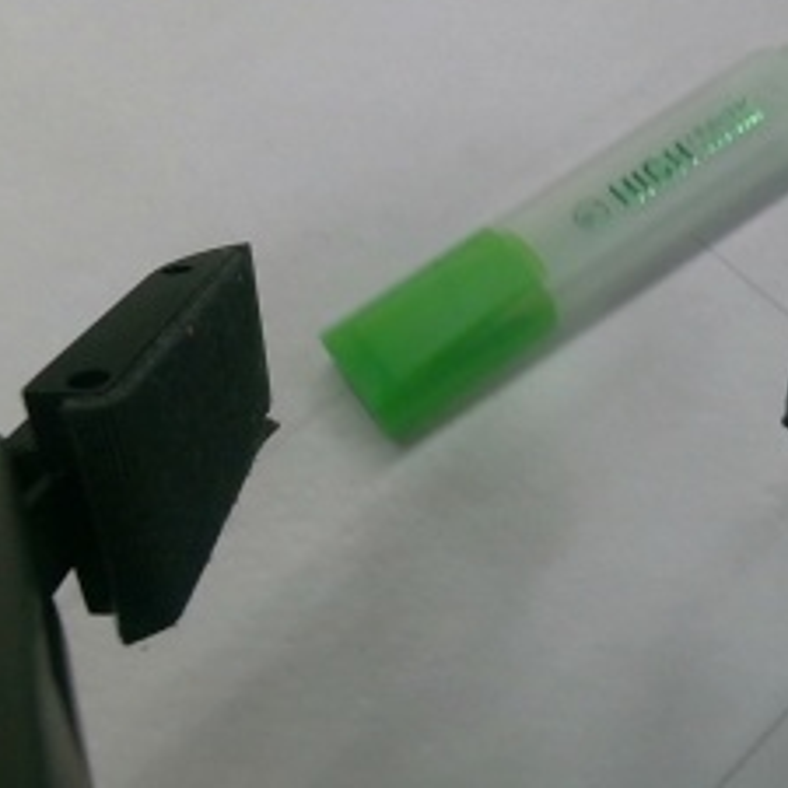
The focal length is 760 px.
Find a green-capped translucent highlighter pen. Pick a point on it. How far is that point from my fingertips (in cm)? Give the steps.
Where the fingertips would meet: at (513, 335), depth: about 10.8 cm
Green-capped translucent highlighter pen: at (558, 253), depth: about 14.4 cm
Forward = object depth - fingertip depth = 14.4 - 10.8 = 3.6 cm
Right of the fingertips: about 1.0 cm
Down from the fingertips: about -1.7 cm
Straight-line distance = sqrt(forward^2 + right^2 + down^2) = sqrt(3.6^2 + 1.0^2 + (-1.7)^2) = 4.1 cm
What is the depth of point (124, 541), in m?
0.076
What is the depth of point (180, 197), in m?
0.172
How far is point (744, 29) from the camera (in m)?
0.183
